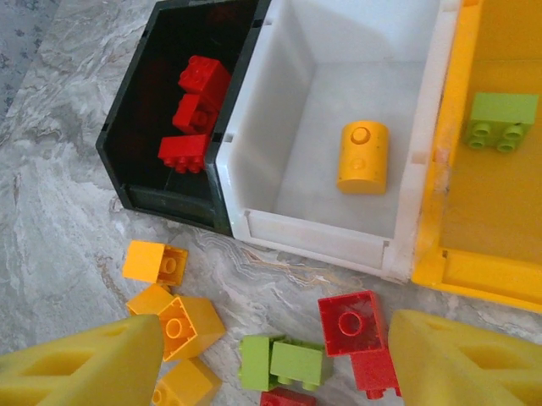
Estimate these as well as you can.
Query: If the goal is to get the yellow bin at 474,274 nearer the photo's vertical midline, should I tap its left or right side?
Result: right
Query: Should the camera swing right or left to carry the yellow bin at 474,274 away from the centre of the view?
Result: left
